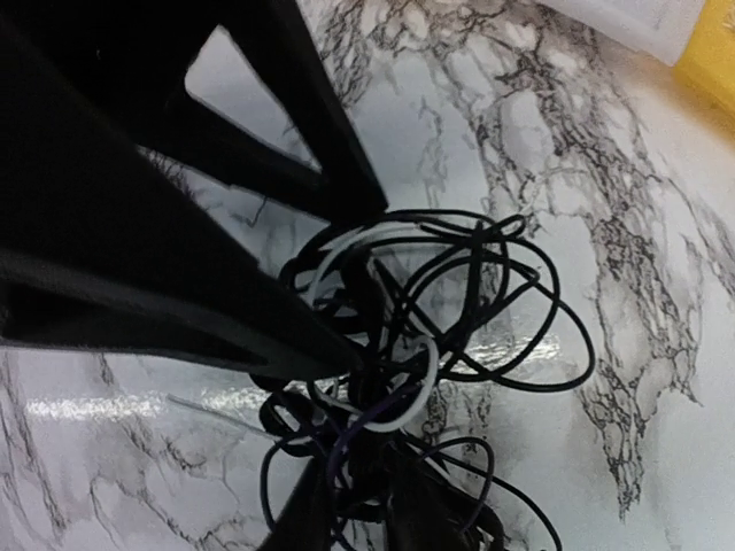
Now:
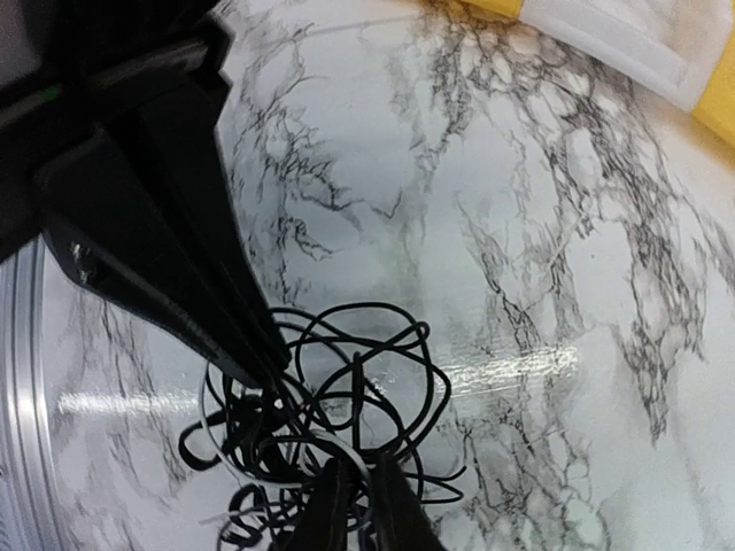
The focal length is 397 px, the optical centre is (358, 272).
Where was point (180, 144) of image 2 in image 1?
moved
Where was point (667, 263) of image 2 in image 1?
[649, 272]
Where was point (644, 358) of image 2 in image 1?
[613, 407]
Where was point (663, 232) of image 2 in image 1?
[642, 229]
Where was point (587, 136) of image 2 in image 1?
[532, 100]
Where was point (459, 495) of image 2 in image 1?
out of view
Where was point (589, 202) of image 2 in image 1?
[534, 190]
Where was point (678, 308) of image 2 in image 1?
[663, 334]
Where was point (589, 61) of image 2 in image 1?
[537, 8]
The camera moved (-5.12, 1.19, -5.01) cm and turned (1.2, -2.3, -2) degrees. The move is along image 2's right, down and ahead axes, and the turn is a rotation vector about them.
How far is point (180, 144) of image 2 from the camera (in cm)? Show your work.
In image 1: it moved, so can't triangulate
Estimated depth ≈ 8.6 cm
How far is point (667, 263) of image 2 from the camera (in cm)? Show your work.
In image 1: (649, 272)
Lens distortion: too large to triangulate
Estimated depth ≈ 17.6 cm
